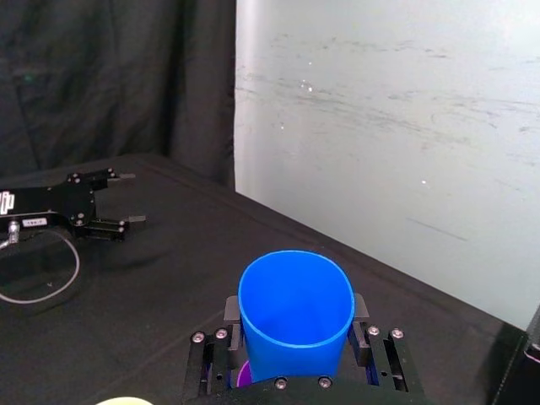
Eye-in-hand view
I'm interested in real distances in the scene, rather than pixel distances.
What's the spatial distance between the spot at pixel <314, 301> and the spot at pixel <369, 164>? 23.9 inches
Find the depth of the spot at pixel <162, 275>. 17.1 inches
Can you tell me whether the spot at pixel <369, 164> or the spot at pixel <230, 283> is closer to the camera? The spot at pixel <230, 283>
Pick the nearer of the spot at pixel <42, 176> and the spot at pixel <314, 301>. The spot at pixel <314, 301>
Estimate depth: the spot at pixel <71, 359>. 12.4 inches
